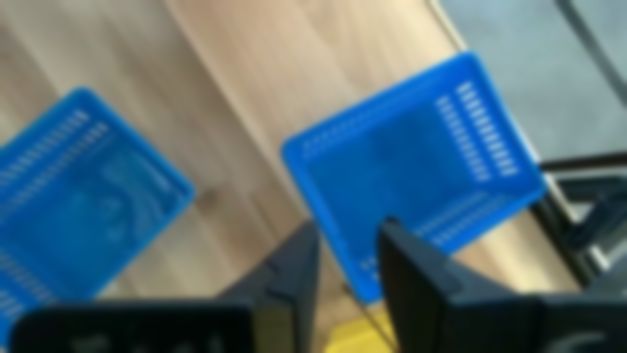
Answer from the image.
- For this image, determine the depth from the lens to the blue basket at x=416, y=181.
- 271 mm
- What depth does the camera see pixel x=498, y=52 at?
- 1293 mm
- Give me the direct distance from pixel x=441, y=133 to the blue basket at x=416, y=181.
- 47 mm
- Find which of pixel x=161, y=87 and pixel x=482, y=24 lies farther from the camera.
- pixel x=482, y=24
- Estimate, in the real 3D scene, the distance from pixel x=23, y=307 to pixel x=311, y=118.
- 255 mm
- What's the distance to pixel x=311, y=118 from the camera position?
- 262 mm
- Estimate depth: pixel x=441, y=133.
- 272 mm
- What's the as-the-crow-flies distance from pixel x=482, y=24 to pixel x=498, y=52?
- 134 mm
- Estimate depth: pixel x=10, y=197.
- 241 mm
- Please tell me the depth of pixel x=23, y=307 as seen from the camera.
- 228 mm
